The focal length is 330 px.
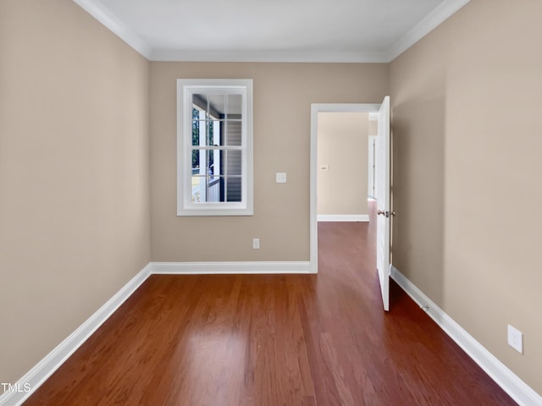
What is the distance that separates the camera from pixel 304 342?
249 centimetres

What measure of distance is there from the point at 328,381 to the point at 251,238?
7.26 feet

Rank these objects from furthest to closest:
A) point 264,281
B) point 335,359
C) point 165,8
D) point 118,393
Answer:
point 264,281
point 165,8
point 335,359
point 118,393

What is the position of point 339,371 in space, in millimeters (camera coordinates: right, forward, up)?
(436, 2129, -1081)

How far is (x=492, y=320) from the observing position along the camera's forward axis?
83.3 inches

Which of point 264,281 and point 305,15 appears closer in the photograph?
point 305,15

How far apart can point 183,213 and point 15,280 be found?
2.21 meters

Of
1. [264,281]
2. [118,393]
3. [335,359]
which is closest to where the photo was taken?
[118,393]

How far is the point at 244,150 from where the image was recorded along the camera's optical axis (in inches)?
158

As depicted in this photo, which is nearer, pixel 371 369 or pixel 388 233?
pixel 371 369

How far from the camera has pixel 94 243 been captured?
8.77ft

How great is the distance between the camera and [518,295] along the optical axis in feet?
6.21

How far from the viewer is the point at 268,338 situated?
2.53 m

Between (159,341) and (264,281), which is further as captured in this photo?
(264,281)

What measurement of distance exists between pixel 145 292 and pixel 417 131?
3157 mm

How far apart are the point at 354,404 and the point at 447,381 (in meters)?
0.65

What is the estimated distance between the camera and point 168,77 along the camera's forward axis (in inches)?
153

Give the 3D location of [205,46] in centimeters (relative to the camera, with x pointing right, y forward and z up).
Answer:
(-73, 368, 173)

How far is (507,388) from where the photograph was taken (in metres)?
1.94

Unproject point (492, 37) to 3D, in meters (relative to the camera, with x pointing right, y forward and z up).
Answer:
(1.40, 2.11, 1.05)

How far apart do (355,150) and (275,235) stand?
4661 mm

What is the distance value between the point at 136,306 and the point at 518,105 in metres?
3.29

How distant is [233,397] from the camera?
188 centimetres
